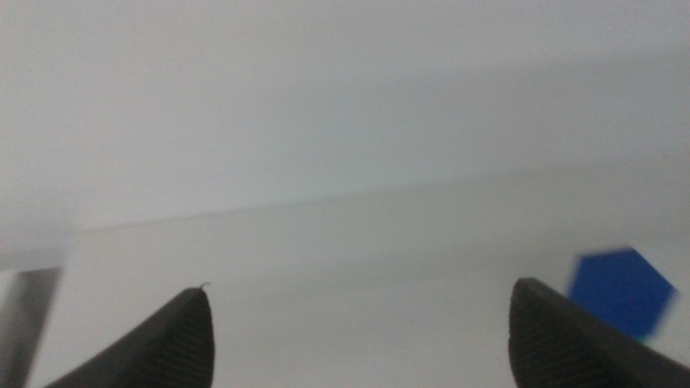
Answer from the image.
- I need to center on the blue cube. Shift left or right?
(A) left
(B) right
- (B)
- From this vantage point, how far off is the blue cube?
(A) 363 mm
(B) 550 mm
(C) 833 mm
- (A)
